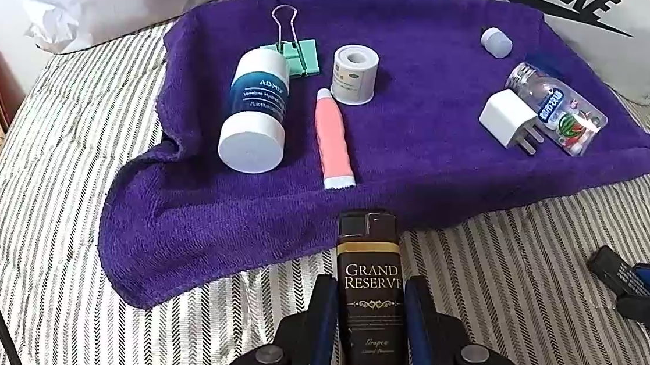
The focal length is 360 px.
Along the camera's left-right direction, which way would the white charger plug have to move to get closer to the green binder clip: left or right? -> left
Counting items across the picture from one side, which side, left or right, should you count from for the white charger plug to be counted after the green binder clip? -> left
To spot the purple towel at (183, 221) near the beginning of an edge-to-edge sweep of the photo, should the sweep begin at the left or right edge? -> left
